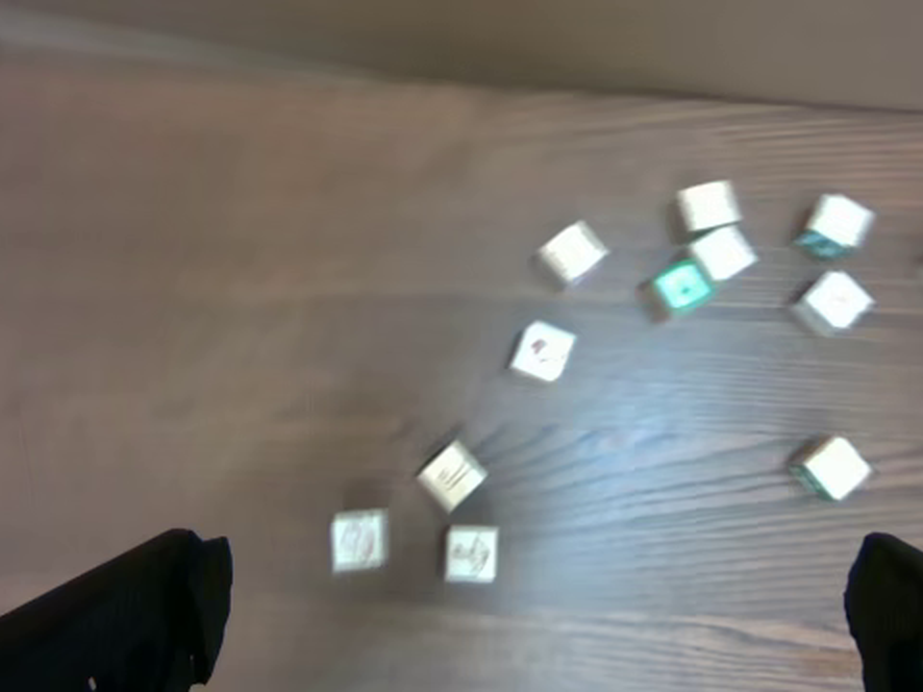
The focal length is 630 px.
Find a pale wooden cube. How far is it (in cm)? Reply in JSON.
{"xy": [360, 527], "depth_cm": 38.5}
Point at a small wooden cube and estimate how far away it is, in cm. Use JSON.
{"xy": [470, 566], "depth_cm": 38.2}
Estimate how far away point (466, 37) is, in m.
0.444
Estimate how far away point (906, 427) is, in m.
0.435
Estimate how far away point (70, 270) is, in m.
0.440
